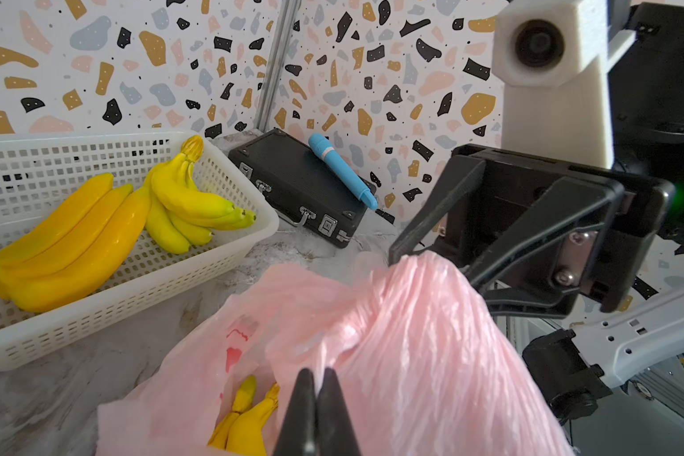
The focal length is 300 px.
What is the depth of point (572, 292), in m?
0.138
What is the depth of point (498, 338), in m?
0.105
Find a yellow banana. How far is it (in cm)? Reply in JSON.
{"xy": [74, 208], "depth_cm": 37.4}
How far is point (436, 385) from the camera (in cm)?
9.6
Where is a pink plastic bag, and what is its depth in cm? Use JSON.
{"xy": [444, 400], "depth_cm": 9.4}
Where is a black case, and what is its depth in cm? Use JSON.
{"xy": [296, 182], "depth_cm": 59.4}
